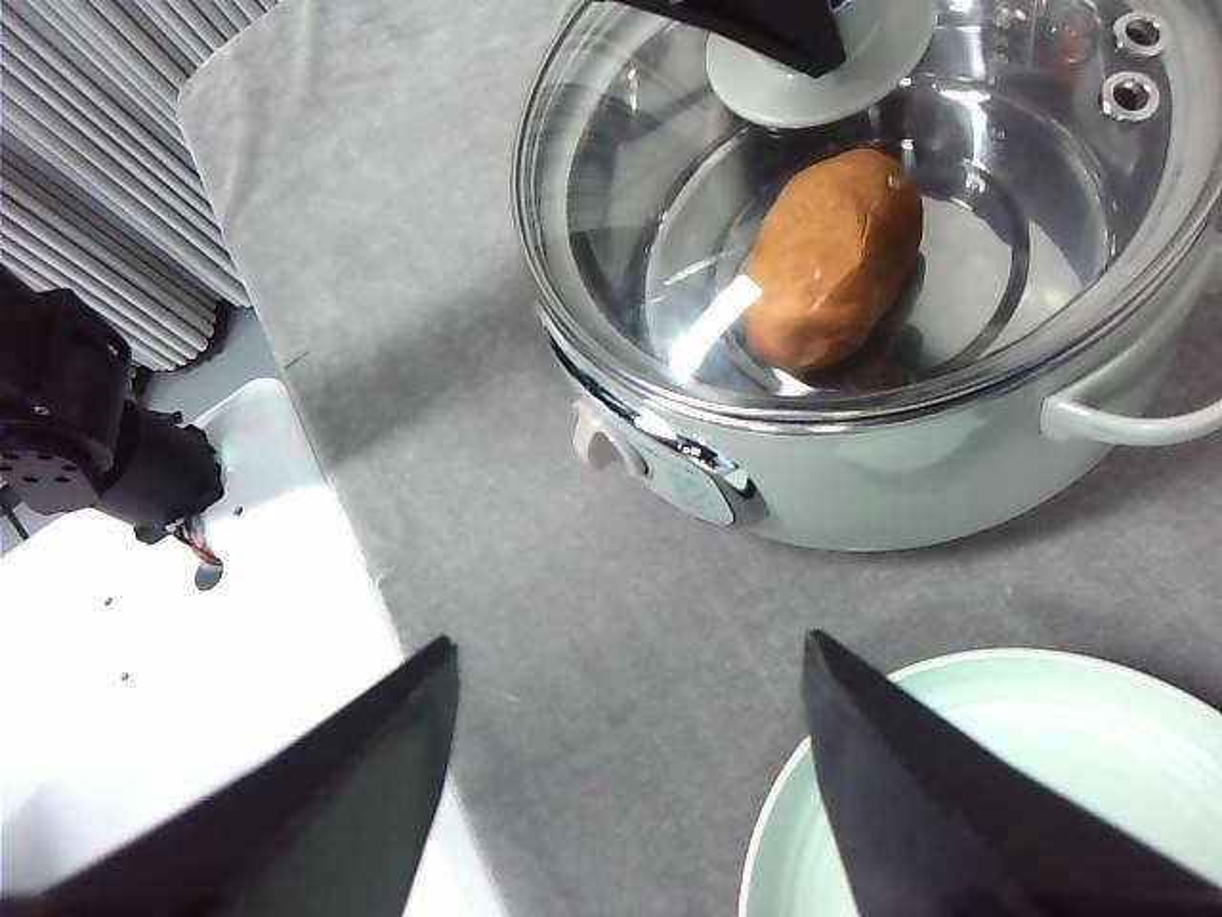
Question: If the camera swivels sideways, in which direction, right or left, does the plate at pixel 1104,734 get centred before it is lost?
Answer: right

Question: For the slowest grab of the plate at pixel 1104,734, should the gripper parked at the left or right edge of the picture be used?
Answer: left

